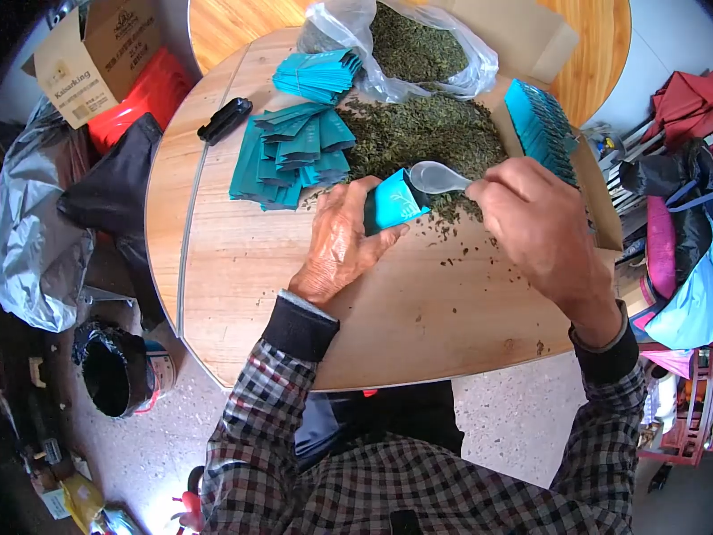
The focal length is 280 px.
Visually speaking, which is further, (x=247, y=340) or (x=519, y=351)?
(x=519, y=351)

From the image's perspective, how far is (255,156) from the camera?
0.363 m

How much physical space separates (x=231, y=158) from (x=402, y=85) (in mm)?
308

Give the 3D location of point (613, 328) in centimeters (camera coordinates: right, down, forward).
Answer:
(23.6, 5.4, 16.4)

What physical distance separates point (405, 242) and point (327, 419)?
335mm

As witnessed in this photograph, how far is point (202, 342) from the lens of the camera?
1.107ft

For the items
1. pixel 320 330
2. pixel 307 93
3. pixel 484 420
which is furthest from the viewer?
pixel 484 420

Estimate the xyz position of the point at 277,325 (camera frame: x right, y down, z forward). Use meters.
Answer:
(-0.092, 0.066, 0.305)

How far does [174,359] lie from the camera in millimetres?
970

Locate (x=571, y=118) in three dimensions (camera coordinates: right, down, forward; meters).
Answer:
(0.830, -0.610, 0.715)

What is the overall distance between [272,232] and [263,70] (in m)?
0.401

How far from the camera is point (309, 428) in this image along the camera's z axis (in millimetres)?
429

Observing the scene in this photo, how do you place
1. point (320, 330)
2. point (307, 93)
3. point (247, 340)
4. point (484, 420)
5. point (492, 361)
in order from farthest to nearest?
1. point (484, 420)
2. point (307, 93)
3. point (492, 361)
4. point (247, 340)
5. point (320, 330)

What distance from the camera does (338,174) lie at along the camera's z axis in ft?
1.243

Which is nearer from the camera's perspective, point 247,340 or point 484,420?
point 247,340

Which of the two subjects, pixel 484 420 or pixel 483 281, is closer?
pixel 483 281

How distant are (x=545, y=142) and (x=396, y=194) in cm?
29.4

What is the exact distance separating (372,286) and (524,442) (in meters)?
1.395

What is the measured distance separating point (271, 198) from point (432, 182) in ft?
0.705

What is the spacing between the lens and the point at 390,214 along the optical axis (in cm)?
31.2

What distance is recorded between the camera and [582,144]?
1.522ft

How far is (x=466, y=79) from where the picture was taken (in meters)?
0.451

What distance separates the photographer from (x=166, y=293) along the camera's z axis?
1.252 feet
